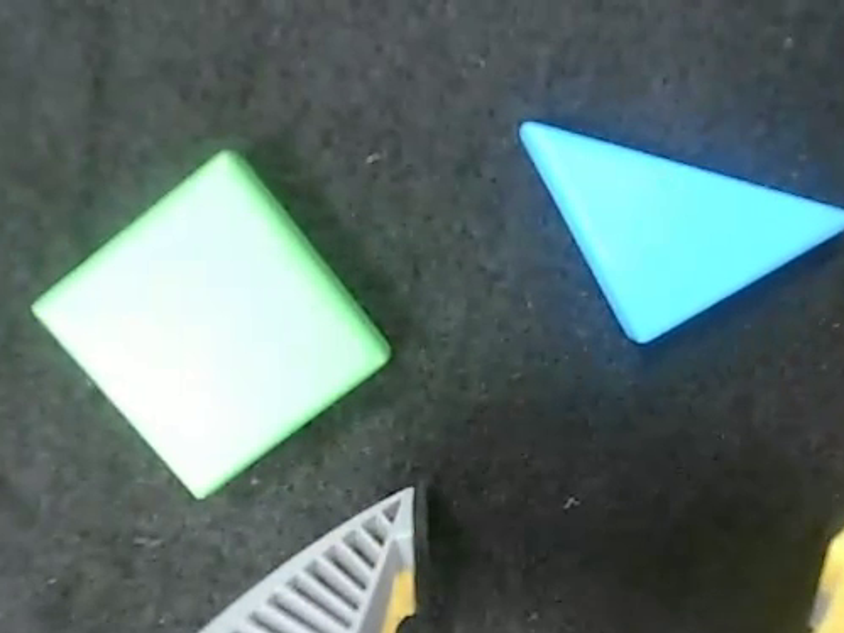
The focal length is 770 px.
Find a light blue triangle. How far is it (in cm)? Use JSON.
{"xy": [675, 237], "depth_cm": 10.5}
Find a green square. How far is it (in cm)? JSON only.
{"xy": [212, 322], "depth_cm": 10.6}
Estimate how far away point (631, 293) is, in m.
0.11
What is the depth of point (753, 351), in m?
0.12
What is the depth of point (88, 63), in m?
0.11
